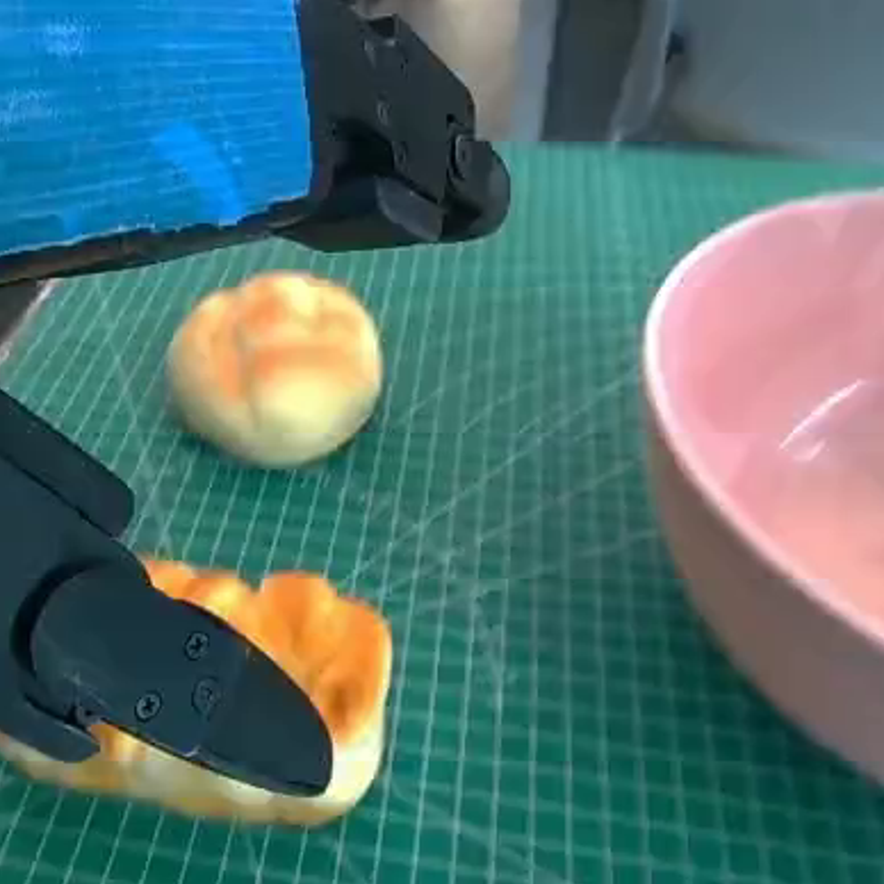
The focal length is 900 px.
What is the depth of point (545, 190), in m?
0.472
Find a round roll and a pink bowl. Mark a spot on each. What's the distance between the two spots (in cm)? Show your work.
Round roll: at (272, 367), depth ≈ 30.9 cm
Pink bowl: at (864, 497), depth ≈ 28.6 cm
Difference in the image plane ≈ 19.7 cm
Depth difference = 30.9 - 28.6 = 2.3 cm
Total distance = sqrt(difference in the image plane^2 + depth difference^2) = sqrt(19.7^2 + 2.3^2) = 19.8 cm
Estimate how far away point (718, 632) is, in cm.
22.8
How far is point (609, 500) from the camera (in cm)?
31.4
